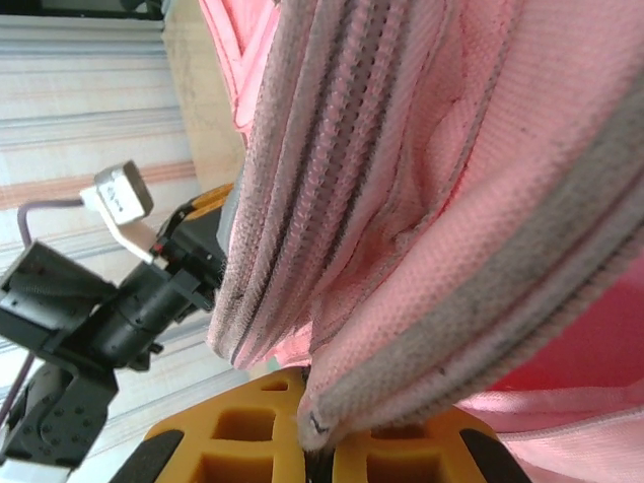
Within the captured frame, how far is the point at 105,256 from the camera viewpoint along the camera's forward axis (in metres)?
0.640

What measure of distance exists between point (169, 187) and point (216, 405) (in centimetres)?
66.9

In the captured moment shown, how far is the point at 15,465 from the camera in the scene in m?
0.279

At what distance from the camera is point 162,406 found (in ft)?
2.276

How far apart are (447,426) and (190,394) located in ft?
2.443

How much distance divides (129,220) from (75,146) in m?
0.428

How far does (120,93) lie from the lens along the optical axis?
0.637 m

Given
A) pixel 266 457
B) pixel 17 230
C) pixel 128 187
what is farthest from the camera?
pixel 17 230

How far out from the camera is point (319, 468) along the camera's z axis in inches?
2.39

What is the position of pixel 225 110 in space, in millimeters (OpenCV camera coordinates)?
(-122, -166, 499)

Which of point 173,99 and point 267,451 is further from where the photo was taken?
point 173,99

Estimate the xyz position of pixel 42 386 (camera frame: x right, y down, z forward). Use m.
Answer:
(-0.205, 0.106, 0.288)

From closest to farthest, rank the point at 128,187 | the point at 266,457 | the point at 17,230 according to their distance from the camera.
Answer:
the point at 266,457, the point at 128,187, the point at 17,230

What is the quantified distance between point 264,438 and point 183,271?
0.228 meters

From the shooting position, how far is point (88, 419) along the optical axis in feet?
0.961

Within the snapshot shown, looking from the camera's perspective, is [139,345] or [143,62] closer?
[139,345]

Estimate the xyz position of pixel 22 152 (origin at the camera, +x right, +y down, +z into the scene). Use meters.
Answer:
(-0.439, -0.130, 0.577)

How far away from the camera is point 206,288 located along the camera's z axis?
0.935 ft

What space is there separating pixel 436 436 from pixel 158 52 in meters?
0.754

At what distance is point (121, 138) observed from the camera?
2.104ft

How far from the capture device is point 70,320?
284mm

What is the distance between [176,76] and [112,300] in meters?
0.460

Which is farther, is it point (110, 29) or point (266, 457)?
point (110, 29)
